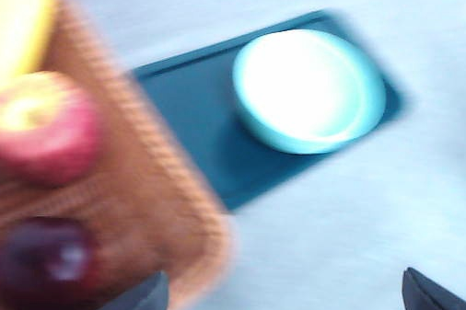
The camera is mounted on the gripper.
<question>Suppose the photo fades out column by column, beginning on the right. Is the red apple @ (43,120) gone before the middle of the picture?</question>
<answer>No.</answer>
<question>Want the red apple farther from the image centre? Push it from which side, right or left?</question>
<answer>Right.</answer>
